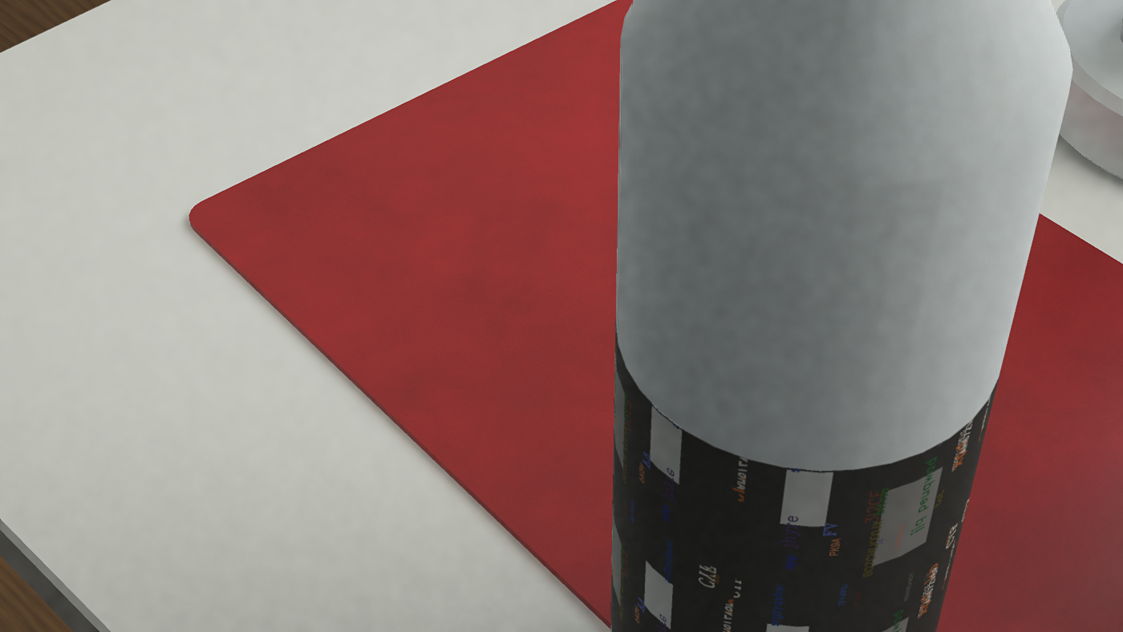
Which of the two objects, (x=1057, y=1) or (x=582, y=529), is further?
(x=1057, y=1)

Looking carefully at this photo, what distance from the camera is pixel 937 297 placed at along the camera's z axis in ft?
1.041

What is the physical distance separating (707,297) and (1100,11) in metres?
0.430

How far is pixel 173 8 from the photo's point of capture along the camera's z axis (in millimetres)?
761

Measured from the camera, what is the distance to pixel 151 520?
0.542 metres

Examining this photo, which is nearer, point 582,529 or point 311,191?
point 582,529

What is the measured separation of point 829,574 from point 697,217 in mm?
102

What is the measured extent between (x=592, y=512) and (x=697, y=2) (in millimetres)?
267

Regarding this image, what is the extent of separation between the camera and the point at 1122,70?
65.8 cm

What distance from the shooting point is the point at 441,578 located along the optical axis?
1.719 ft

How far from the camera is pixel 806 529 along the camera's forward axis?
36.1 cm

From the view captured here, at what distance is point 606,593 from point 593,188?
0.652 ft

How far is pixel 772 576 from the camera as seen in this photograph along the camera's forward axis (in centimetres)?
37.4

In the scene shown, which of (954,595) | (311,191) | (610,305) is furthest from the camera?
(311,191)

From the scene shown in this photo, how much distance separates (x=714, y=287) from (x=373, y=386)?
0.910 feet

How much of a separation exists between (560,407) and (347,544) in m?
0.090

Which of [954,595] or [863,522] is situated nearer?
[863,522]

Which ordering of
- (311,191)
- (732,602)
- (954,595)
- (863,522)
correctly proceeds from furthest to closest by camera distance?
(311,191) → (954,595) → (732,602) → (863,522)

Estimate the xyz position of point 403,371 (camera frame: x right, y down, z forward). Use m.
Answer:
(-0.056, 0.020, 0.586)

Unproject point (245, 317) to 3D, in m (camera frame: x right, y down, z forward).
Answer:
(-0.117, 0.000, 0.612)

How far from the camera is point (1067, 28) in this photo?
680 mm

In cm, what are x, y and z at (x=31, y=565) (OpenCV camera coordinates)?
(-17.2, 8.1, 53.6)

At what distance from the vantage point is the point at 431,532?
53.8 cm
